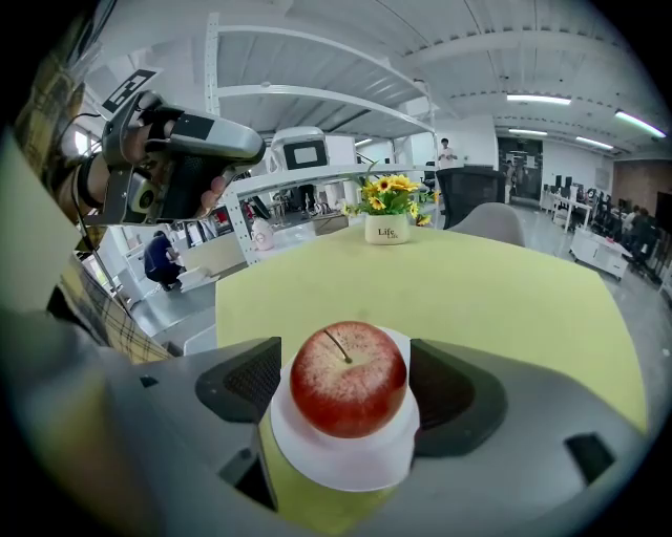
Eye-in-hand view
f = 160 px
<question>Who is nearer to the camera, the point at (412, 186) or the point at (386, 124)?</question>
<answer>point at (412, 186)</answer>
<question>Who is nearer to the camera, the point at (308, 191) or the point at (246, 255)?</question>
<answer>point at (246, 255)</answer>
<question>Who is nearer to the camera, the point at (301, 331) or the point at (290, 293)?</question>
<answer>point at (301, 331)</answer>
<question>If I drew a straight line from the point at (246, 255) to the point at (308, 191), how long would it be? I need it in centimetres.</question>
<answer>455.6</answer>
